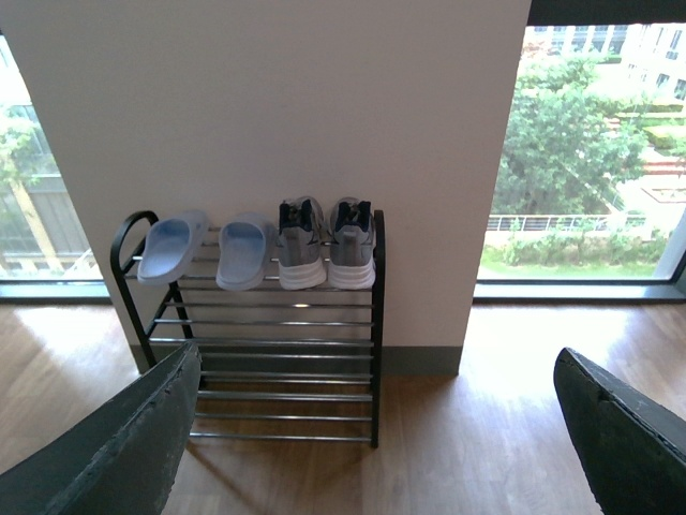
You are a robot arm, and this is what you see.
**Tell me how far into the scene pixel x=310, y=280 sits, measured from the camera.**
0.771 metres

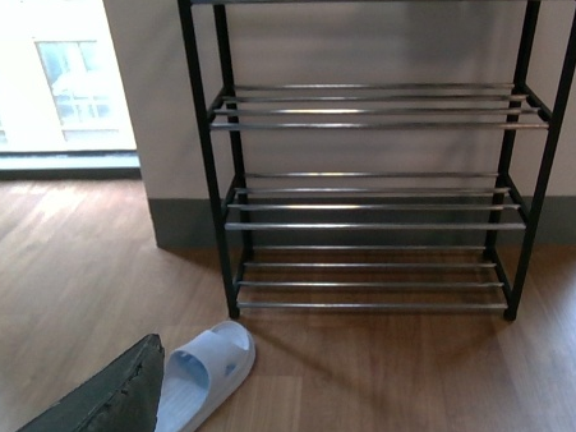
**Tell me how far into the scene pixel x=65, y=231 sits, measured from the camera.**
1.185 metres

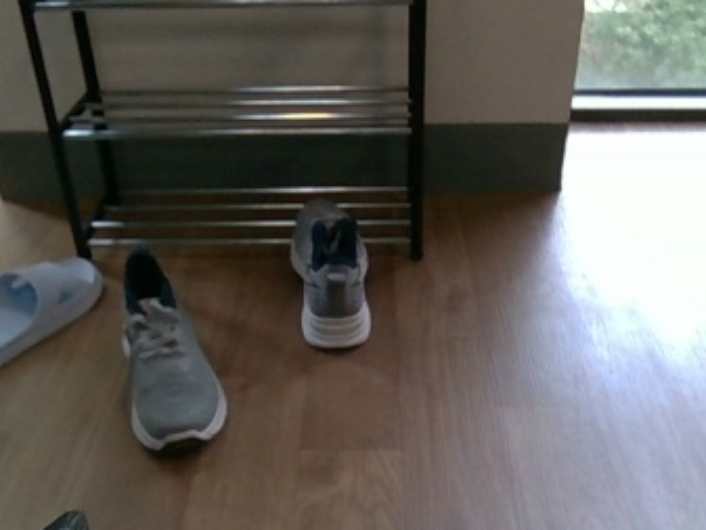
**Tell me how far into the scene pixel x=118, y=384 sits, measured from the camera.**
1.010 metres

